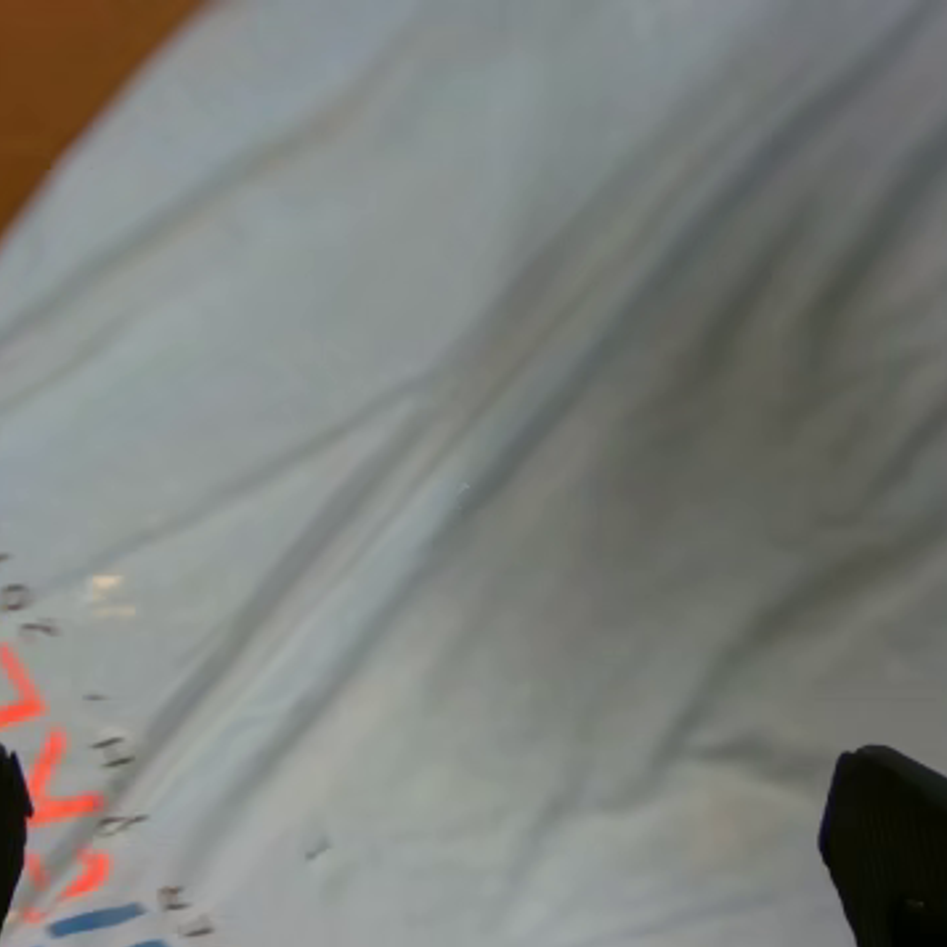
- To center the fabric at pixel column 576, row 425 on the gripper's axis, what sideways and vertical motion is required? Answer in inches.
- 1.7 in to the right; 0.9 in down
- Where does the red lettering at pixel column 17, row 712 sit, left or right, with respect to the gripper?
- left
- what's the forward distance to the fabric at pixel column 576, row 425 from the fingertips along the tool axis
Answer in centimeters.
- ~16.7 cm
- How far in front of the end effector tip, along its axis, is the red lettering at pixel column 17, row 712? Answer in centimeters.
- ~20.3 cm
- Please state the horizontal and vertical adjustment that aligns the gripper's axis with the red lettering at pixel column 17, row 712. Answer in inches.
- 6.6 in to the left; 6.3 in down
